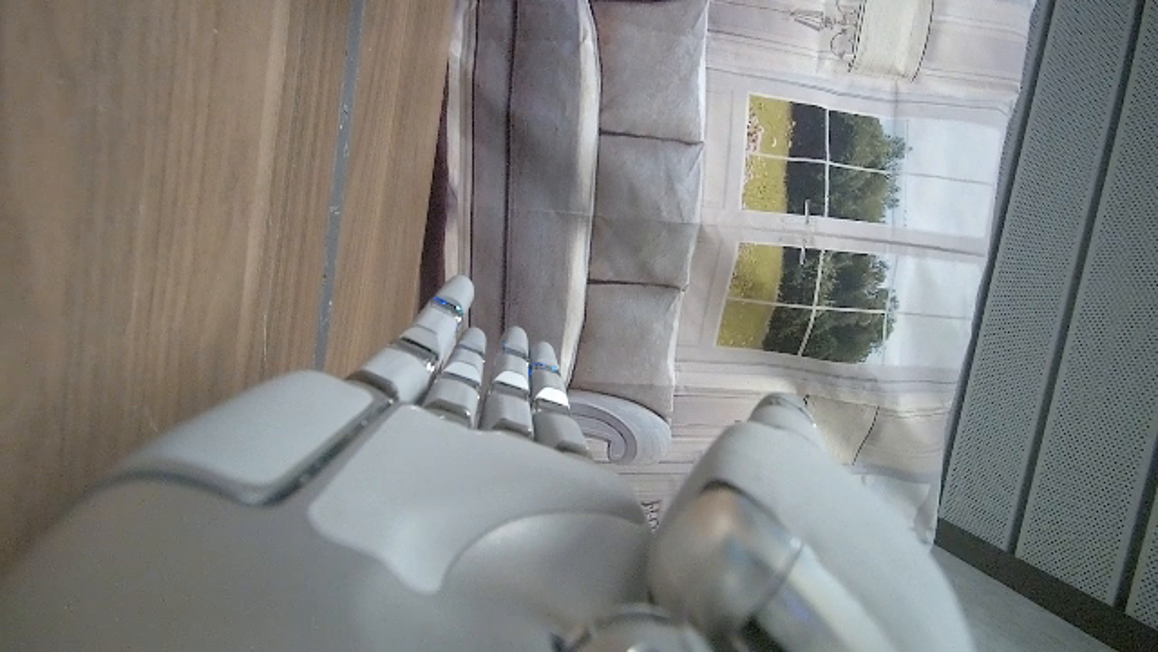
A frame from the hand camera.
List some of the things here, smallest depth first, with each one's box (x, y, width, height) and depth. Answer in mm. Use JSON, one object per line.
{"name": "printed fabric backdrop", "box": [622, 0, 409, 543], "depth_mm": 589}
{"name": "gray perforated panel", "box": [943, 0, 191, 551], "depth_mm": 1116}

